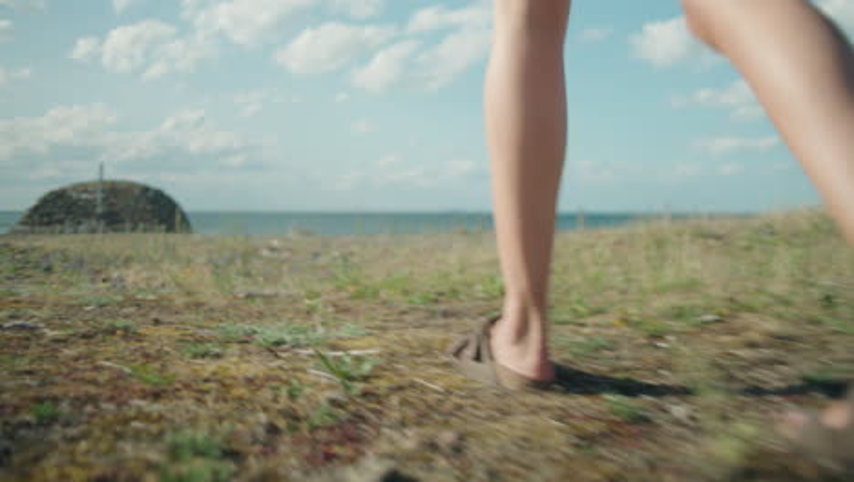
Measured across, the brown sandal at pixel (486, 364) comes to 8.7 centimetres.
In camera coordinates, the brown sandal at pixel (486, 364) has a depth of 89.2 centimetres.
